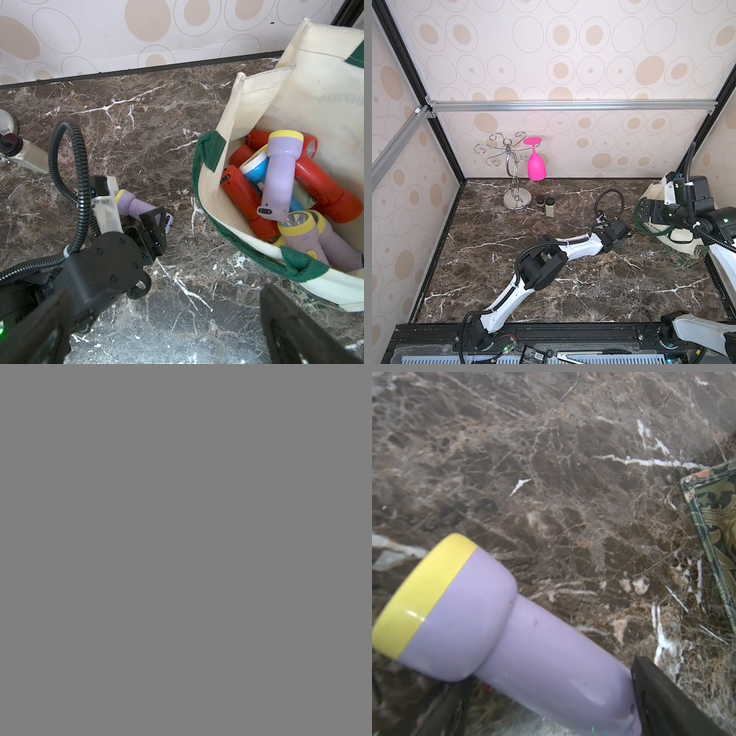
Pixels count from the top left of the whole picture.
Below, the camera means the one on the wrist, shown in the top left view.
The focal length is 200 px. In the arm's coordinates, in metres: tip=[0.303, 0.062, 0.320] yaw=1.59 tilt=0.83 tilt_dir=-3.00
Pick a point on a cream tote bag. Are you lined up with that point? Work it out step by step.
Cream tote bag: at (348, 94)
Going straight down, the gripper lands at: (189, 271)
Gap right in the picture: about 0.226 m
Gap up in the picture: about 0.213 m
Picture right, in the arm's axes = (cos(yaw), sin(yaw)) = (cos(1.59), sin(1.59)) = (-0.019, 1.000)
Picture up, in the arm's axes = (-sin(yaw), cos(yaw)) = (-1.000, -0.019)
Move = gap right * picture right + gap up * picture up = 0.226 * (-0.019, 1.000) + 0.213 * (-1.000, -0.019) = (-0.217, 0.222) m
New position = tip + move = (0.303, 0.062) + (-0.217, 0.222) = (0.086, 0.284) m
Distance to move = sqrt((-0.217)^2 + 0.222^2) = 0.310 m
Lined up (within 0.02 m)? 0.310 >= 0.02, so no
